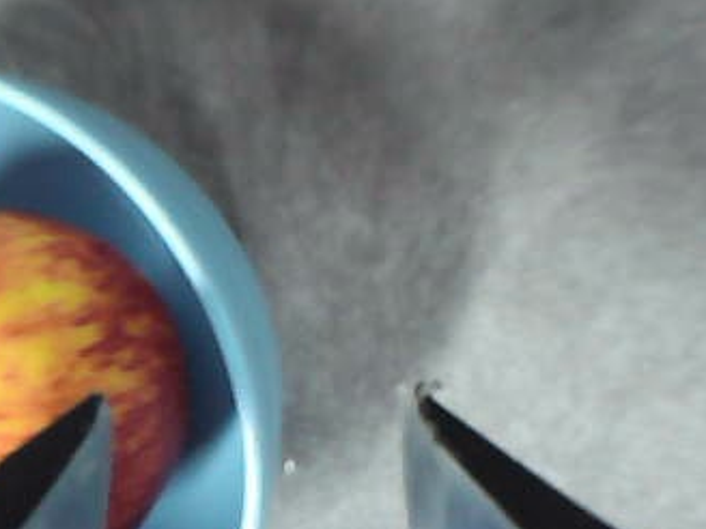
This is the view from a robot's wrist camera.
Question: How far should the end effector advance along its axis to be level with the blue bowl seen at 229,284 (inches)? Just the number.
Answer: 0.9

